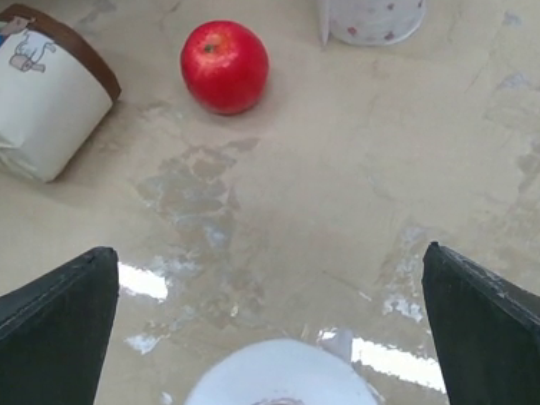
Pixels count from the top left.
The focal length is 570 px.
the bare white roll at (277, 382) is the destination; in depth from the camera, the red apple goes closer
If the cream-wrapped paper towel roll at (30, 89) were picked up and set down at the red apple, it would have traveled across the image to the right.
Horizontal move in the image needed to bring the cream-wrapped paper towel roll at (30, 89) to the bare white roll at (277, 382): right.
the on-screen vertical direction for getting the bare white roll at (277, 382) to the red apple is up
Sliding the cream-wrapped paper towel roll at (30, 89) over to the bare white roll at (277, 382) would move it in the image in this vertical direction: down.
